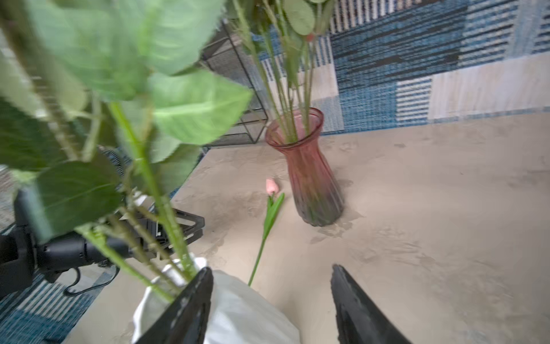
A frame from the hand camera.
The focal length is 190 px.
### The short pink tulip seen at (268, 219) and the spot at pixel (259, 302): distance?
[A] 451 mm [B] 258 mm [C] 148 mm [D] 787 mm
B

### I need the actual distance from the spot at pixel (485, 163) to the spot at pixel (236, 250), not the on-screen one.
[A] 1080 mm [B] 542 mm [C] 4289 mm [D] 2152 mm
B

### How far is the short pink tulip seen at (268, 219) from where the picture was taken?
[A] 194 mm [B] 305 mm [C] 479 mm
C

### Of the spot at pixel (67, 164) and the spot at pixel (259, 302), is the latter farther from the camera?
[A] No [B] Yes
B

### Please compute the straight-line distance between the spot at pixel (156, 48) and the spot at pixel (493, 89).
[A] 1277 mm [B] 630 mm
B

